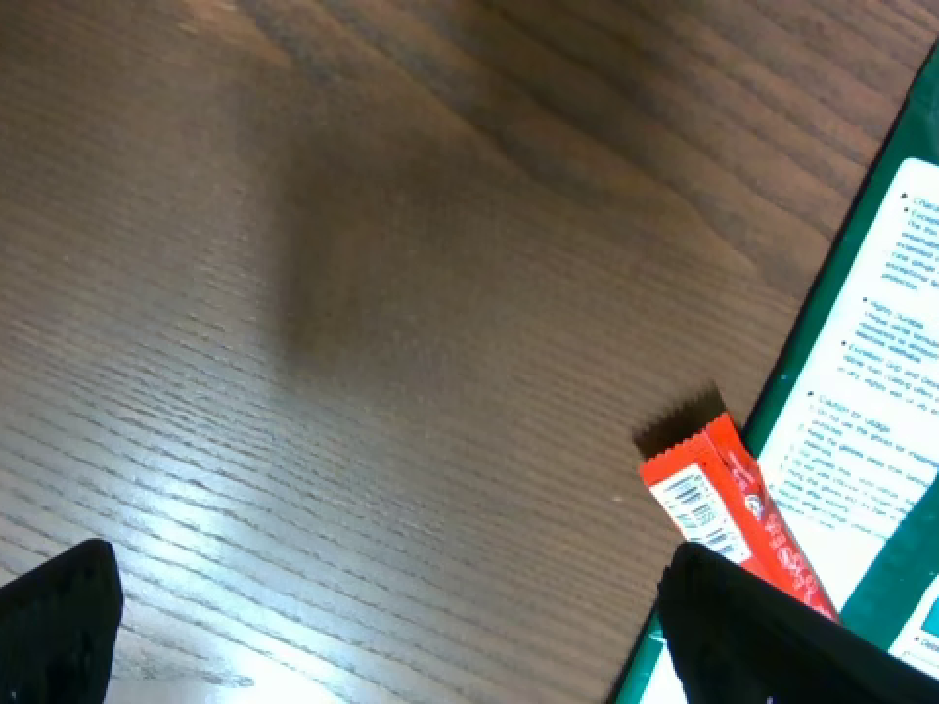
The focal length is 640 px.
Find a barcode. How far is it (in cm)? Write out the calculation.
Position in the image: (687, 497)
Edge pixels: (682, 534), (724, 505)
Apparent span = √((724 − 682)² + (534 − 505)²) = 51 px
Actual span ≈ 1.5 cm
Depth = focal length × actual span / apparent span = 640 × 1.5 / 51 = 18.8 cm
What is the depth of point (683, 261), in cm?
20.0
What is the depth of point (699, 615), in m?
0.083
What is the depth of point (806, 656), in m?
0.063
